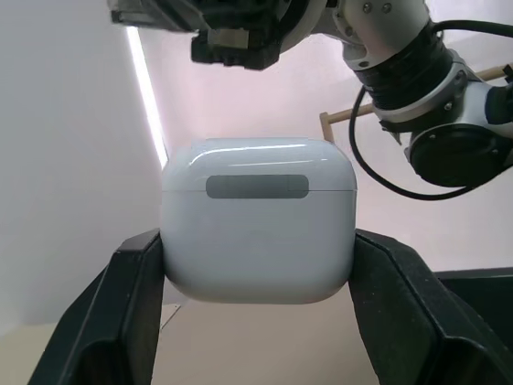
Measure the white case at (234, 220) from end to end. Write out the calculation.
Actual size: about 4.6 cm
Edge pixels: (162, 220), (354, 220)
Apparent size = 354 - 162 = 192 px
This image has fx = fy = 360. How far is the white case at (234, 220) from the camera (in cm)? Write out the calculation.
Distance from the camera = focal length * actual size / apparent size = 360 * 4.6 / 192 = 8.6 cm
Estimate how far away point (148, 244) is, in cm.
8.6
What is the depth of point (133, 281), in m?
0.07
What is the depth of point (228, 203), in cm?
8.6
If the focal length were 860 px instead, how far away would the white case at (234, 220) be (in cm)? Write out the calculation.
Distance from the camera = focal length * actual size / apparent size = 860 * 4.6 / 192 = 20.6 cm
